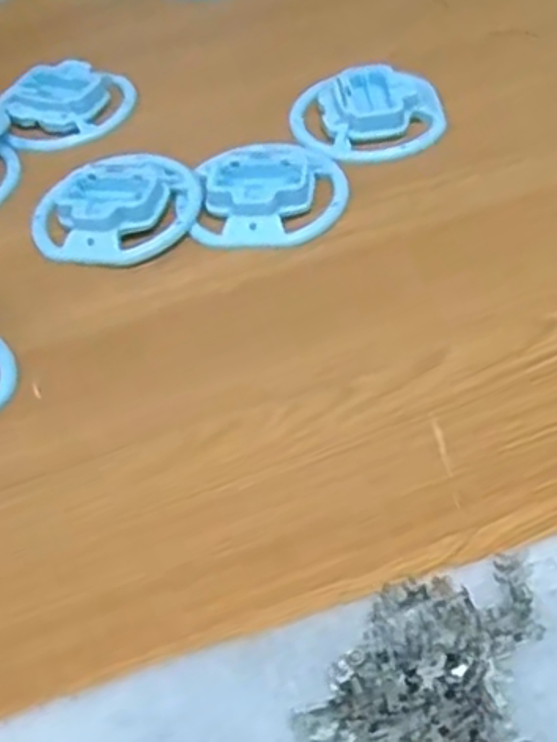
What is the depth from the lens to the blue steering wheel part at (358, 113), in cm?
60.2
